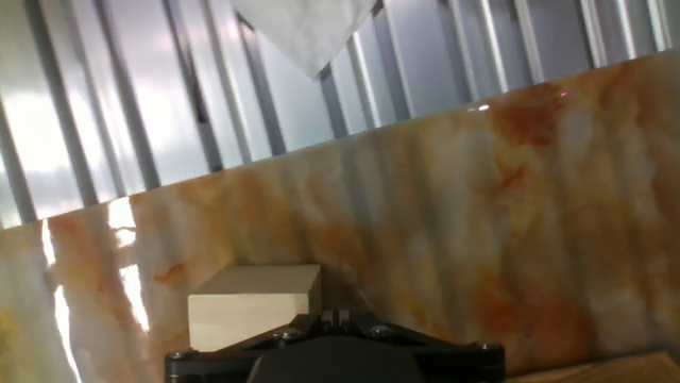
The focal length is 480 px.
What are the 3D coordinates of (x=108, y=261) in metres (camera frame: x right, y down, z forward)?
(-0.144, 0.046, 0.297)

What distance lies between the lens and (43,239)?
0.296 metres

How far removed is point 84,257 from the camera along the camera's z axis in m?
0.297

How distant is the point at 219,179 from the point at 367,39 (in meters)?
0.123

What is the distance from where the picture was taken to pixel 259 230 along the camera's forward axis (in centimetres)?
29.6

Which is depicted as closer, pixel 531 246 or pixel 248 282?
pixel 248 282

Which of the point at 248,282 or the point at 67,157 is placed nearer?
the point at 248,282

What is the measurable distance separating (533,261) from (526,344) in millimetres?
53

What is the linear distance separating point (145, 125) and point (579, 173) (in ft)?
0.874

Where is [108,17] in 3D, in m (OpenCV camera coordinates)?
(-0.139, -0.101, 0.287)

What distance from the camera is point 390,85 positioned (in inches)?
11.50

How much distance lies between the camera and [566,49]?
0.956 ft

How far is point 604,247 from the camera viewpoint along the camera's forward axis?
298 millimetres

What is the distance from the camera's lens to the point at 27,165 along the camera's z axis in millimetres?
294

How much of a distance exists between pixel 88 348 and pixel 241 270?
117 millimetres

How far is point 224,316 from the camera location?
0.222m

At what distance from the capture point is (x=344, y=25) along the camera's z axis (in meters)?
0.288

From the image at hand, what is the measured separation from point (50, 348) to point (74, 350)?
15mm

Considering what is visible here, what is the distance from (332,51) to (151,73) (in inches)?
4.32

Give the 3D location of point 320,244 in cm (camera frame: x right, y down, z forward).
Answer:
(-1.4, 3.5, 29.7)
